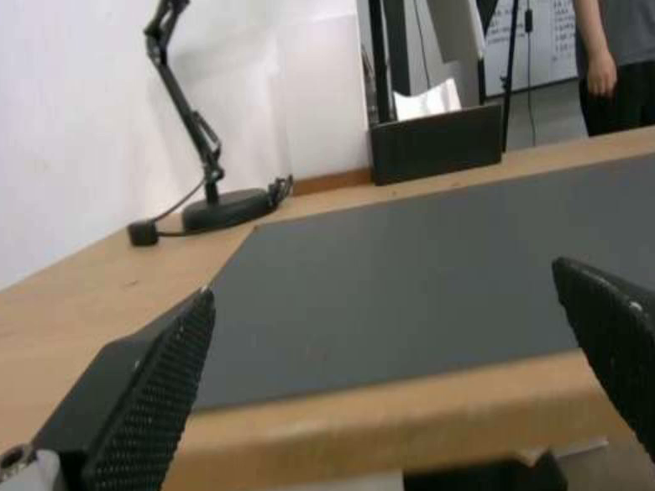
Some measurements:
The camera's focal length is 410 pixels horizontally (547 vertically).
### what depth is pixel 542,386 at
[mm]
Roughly 177 mm

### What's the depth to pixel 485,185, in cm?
Roughly 56.5 cm

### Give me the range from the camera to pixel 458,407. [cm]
Roughly 17.9 cm

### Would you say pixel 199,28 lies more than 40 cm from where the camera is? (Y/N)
Y

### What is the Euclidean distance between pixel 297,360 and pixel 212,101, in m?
Roughly 0.665 m

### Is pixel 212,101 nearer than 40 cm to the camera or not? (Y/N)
N

